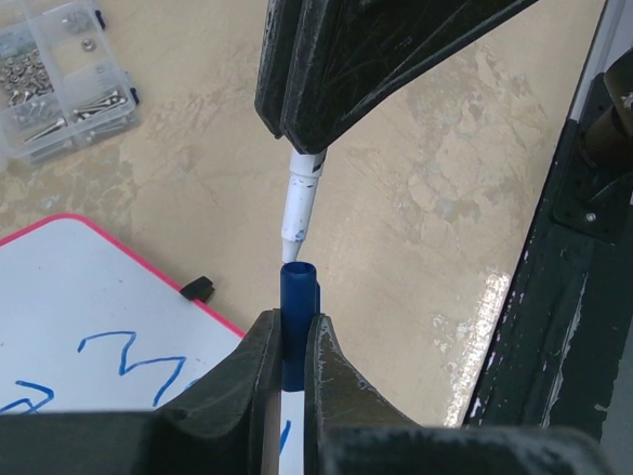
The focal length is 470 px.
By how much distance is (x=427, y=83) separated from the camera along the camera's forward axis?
531mm

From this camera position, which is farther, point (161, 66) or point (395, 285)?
point (161, 66)

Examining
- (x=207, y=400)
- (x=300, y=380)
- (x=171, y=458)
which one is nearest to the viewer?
(x=171, y=458)

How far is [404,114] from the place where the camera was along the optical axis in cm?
51.7

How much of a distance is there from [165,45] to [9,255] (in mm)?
297

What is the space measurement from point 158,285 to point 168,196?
10.8cm

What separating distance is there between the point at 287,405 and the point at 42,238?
366 millimetres

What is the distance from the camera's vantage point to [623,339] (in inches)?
16.83

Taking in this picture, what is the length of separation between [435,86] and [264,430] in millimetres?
516

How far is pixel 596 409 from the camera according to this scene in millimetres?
407

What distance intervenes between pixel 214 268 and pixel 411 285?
7.61 inches

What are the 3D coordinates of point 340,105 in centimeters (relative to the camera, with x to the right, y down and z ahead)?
(0.6, -3.4, 12.0)

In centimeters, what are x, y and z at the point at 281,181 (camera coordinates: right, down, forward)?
(-3.6, -5.9, 48.8)

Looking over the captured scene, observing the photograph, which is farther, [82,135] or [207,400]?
[82,135]

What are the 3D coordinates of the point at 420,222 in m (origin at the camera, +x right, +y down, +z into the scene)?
(0.106, -0.015, 0.474)

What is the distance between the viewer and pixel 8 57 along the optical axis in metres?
0.53

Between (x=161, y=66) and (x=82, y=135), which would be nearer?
(x=82, y=135)

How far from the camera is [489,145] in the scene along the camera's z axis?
505mm

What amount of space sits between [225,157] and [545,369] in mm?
378

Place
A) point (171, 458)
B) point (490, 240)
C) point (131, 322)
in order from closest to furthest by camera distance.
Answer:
point (171, 458) → point (131, 322) → point (490, 240)

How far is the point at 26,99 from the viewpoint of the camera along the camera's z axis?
508 mm

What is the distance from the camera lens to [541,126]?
51.3 cm

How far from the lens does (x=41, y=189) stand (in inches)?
18.99
